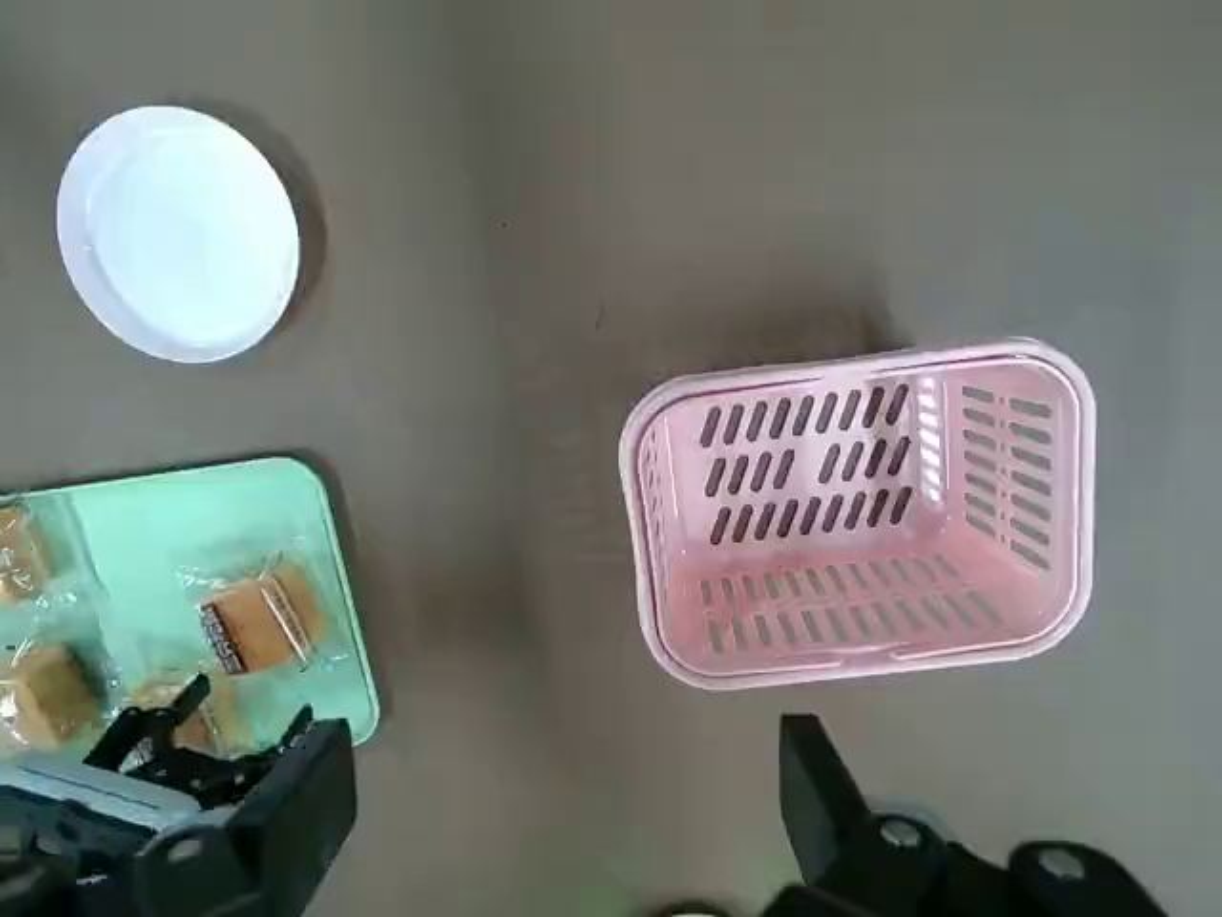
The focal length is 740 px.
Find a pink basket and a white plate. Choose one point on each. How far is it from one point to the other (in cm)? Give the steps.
Pink basket: at (881, 514), depth ≈ 59.3 cm
White plate: at (180, 243), depth ≈ 56.5 cm
Gap across the image ≈ 58.7 cm
Depth gap = 59.3 - 56.5 = 2.8 cm
Straight-line distance = sqrt(gap across the image^2 + depth gap^2) = sqrt(58.7^2 + 2.8^2) = 58.8 cm
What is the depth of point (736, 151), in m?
0.535
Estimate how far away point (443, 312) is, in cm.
57.2
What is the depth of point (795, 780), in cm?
12.5
